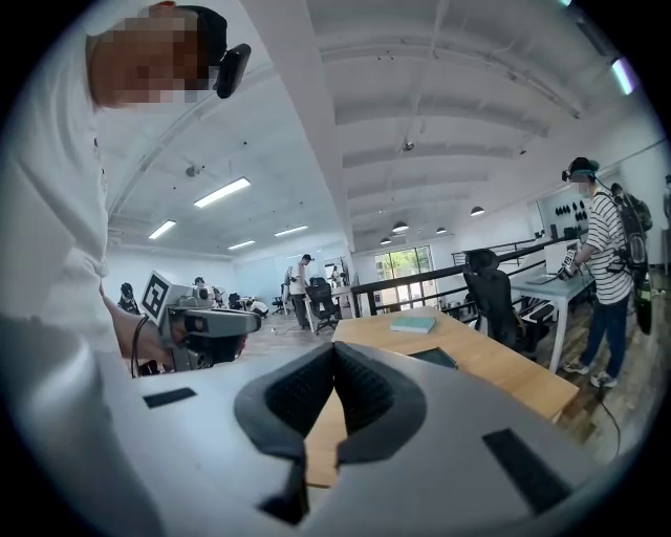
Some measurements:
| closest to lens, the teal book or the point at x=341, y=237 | The teal book. |
